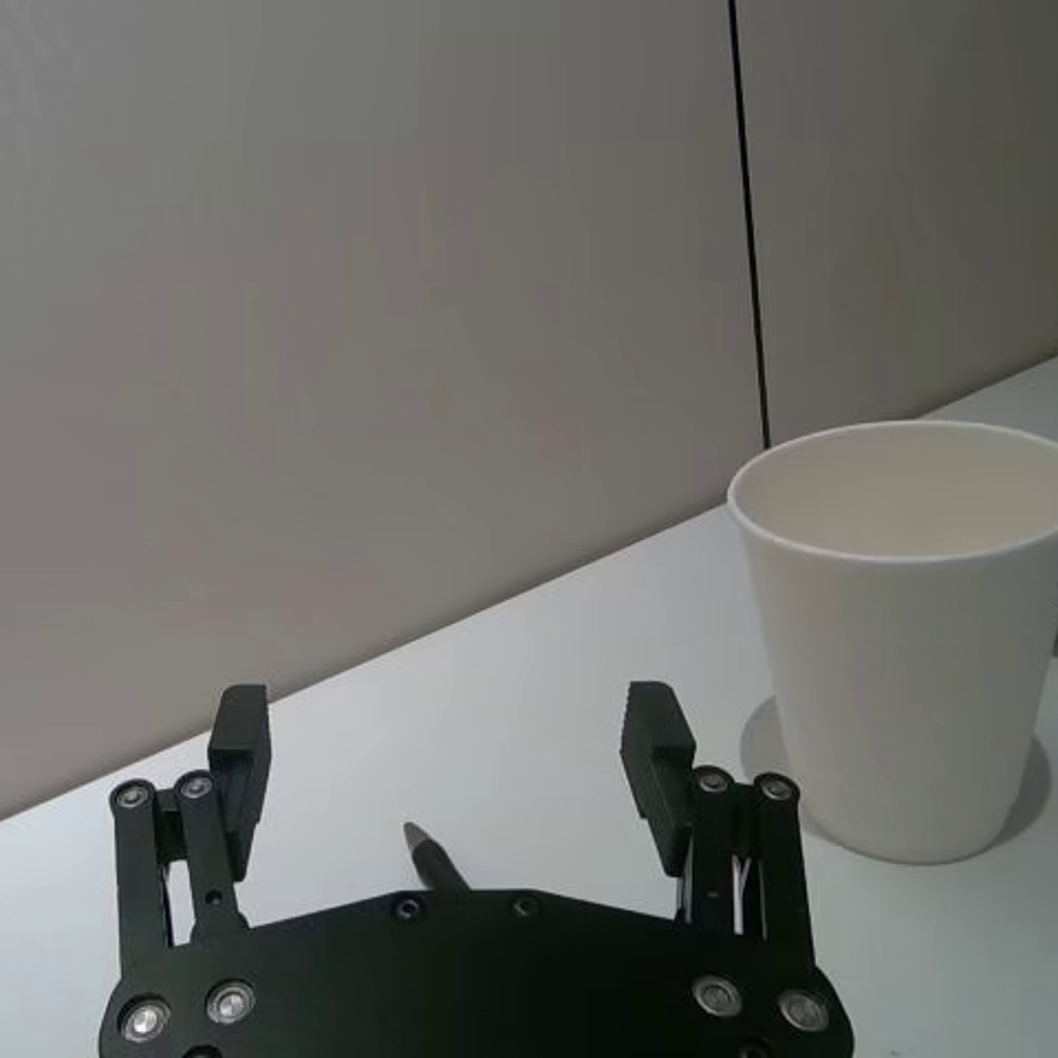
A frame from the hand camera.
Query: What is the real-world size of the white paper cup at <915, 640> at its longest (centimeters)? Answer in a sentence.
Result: From one end to the other, the white paper cup at <915, 640> is roughly 12.7 cm.
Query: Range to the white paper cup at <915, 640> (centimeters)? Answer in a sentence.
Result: Relative to the camera, the white paper cup at <915, 640> sits at a depth of 21.1 cm.
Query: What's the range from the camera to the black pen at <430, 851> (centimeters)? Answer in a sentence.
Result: Seen from the camera, the black pen at <430, 851> lies at a depth of 30.3 cm.
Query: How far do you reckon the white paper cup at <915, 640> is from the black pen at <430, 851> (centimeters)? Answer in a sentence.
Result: distance from the white paper cup at <915, 640> to the black pen at <430, 851> is roughly 17.2 cm
